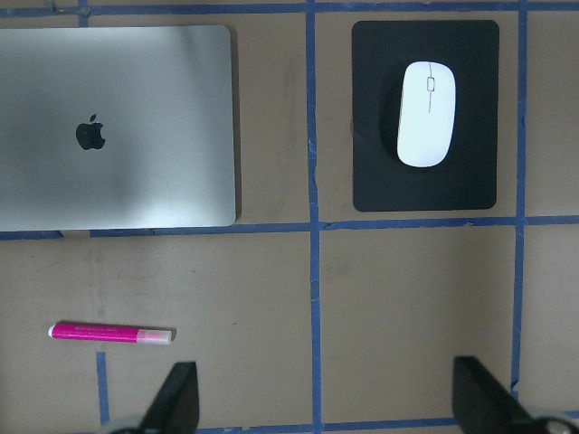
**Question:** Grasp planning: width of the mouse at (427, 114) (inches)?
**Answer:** Maybe 2.3in.

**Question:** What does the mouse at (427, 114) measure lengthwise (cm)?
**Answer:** Around 11.0cm, longest side.

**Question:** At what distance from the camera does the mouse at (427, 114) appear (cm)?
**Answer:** The depth is 44.7cm.

